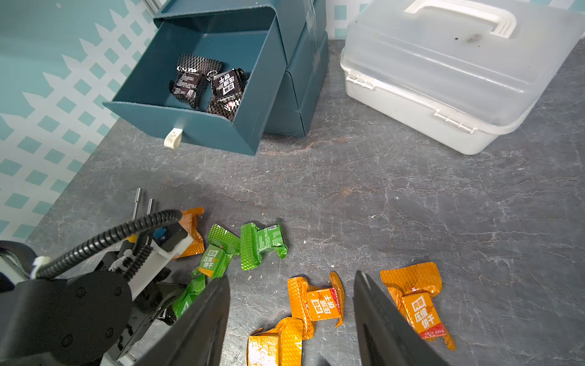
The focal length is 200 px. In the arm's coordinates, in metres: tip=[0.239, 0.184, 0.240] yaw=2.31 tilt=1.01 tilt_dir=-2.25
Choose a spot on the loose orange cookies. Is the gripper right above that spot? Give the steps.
Loose orange cookies: at (317, 303)
Going straight down, the gripper lands at: (326, 301)
Gap right in the picture ≈ -0.012 m
Gap up in the picture ≈ -0.003 m
Picture right, in the arm's axes = (cos(yaw), sin(yaw)) = (cos(2.31), sin(2.31)) = (-0.674, 0.739)
Picture up, in the arm's axes = (-sin(yaw), cos(yaw)) = (-0.739, -0.674)
Move = gap right * picture right + gap up * picture up = -0.012 * (-0.674, 0.739) + (-0.003) * (-0.739, -0.674) = (0.010, -0.007) m
Goal = tip + move = (0.239, 0.184) + (0.010, -0.007) = (0.249, 0.177) m
Length of the move = sqrt(0.010^2 + (-0.007)^2) = 0.012 m
Lined up (within 0.02 m)? 0.012 < 0.02, so yes
